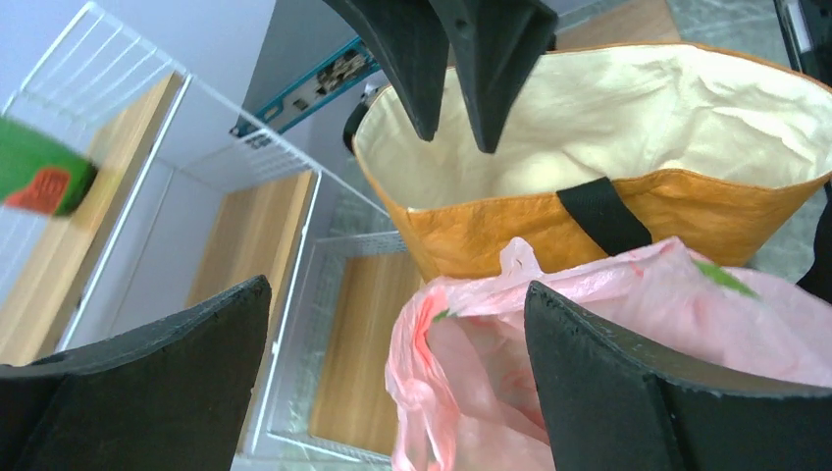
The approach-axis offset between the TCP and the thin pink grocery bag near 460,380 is 0.054 m.
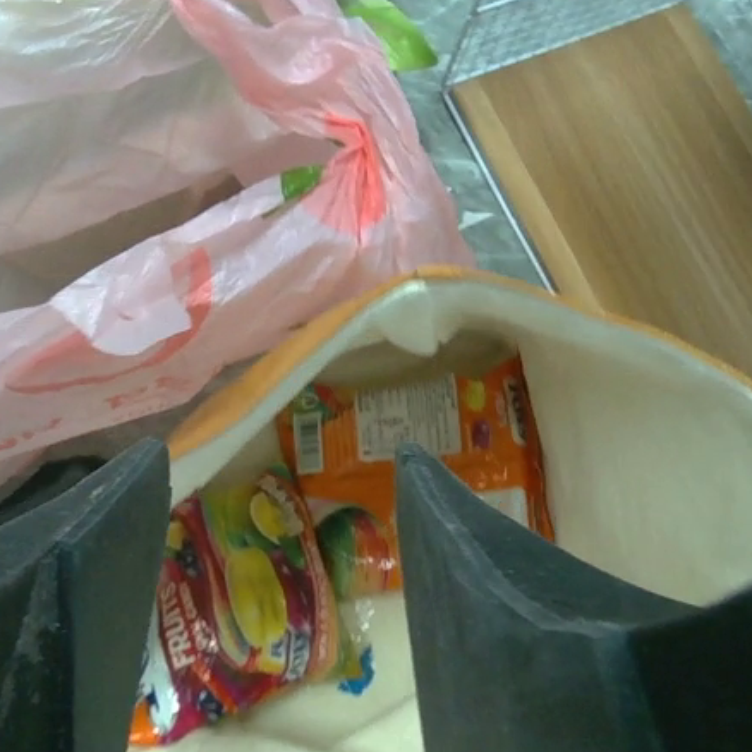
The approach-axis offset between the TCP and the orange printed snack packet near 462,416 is 0.173 m.
